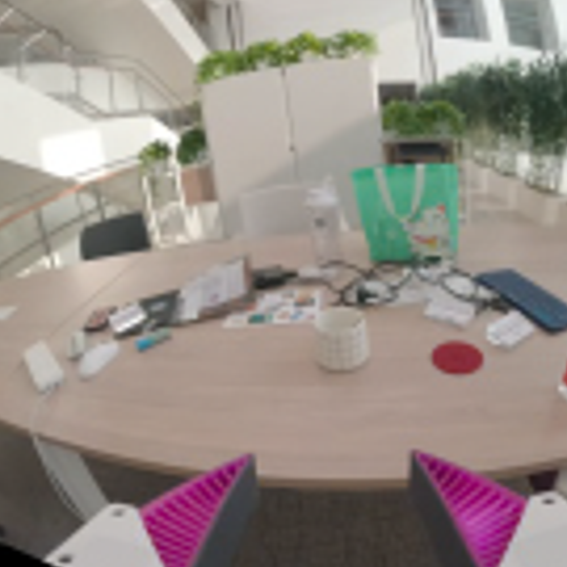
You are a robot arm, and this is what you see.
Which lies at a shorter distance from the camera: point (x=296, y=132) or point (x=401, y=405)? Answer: Point (x=401, y=405).
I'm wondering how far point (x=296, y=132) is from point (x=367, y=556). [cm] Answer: Estimated: 312.4 centimeters.
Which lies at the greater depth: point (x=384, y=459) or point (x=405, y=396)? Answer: It's point (x=405, y=396).
